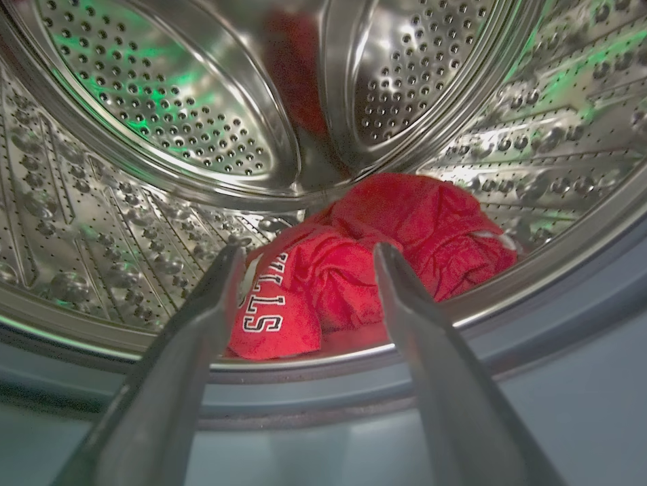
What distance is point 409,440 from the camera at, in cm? 15.0 cm.
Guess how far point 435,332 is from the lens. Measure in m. 0.073 m.
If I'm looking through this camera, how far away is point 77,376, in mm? 147 mm.
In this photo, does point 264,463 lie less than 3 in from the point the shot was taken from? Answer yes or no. No.
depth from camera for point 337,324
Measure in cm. 20.5 cm.
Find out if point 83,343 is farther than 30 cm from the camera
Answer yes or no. No.
